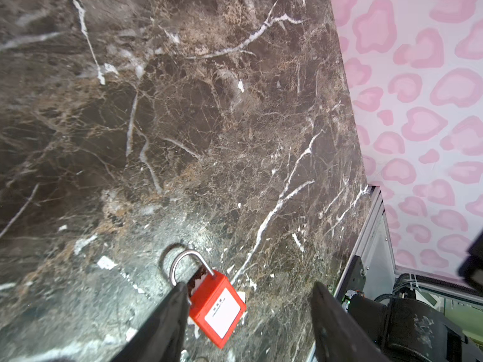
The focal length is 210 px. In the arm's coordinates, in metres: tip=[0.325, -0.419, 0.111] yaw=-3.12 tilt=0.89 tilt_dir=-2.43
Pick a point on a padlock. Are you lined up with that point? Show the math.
Padlock: pixel (216, 310)
Spot straight below the gripper: (155, 248)
Gap right in the image ≈ 0.045 m
Gap up in the image ≈ -0.053 m
Image right, in the arm's axes = (cos(yaw), sin(yaw)) = (cos(-3.12), sin(-3.12)) = (-1.000, -0.022)
Image up, in the arm's axes = (-sin(yaw), cos(yaw)) = (0.022, -1.000)
Move = gap right × image right + gap up × image up = 0.045 × (-1.000, -0.022) + (-0.053) × (0.022, -1.000) = (-0.046, 0.052) m
New position = tip + move = (0.325, -0.419) + (-0.046, 0.052) = (0.279, -0.367) m
Distance to move = √((-0.046)² + 0.052²) = 0.069 m
Lined up (within 0.02 m)? 0.069 ≥ 0.02, so no
